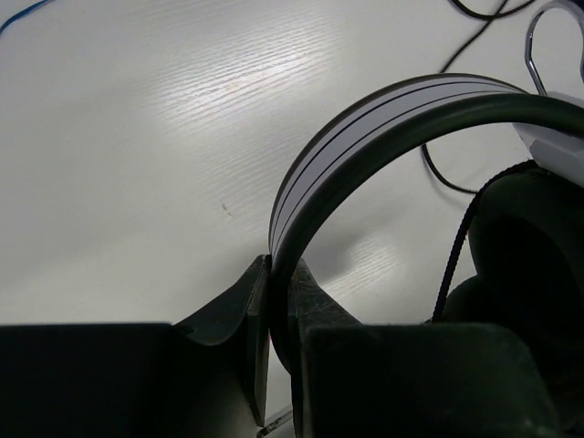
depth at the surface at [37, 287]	27 cm
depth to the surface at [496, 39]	38 cm
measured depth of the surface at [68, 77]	27 cm
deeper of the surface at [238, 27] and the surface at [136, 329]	the surface at [238, 27]
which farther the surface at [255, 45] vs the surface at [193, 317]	the surface at [255, 45]
